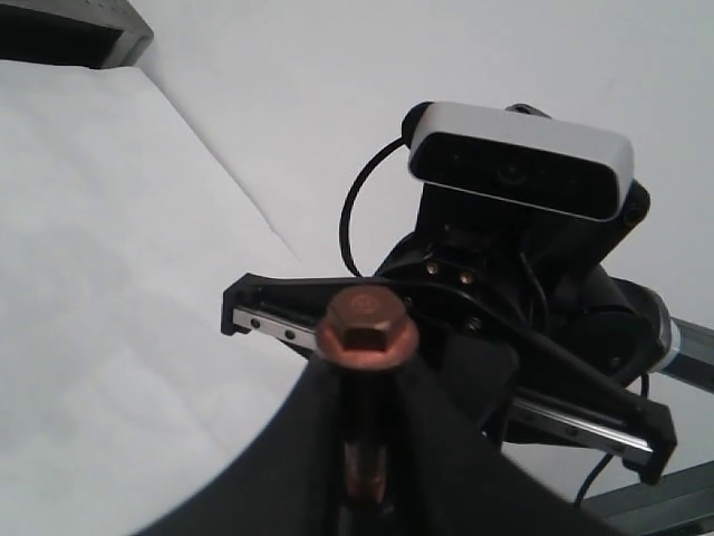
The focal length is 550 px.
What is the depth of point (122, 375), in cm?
47.4
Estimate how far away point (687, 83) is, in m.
0.609
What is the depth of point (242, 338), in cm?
61.9
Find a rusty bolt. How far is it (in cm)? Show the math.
Pixel: (368, 332)
Endpoints: (318, 327), (415, 327)
Size in the image = 415 - 318 = 97 px
Physical size ~ 1.8 cm
Depth = focal length * physical size / size in the image = 550 * 1.8 / 97 = 10.2 cm
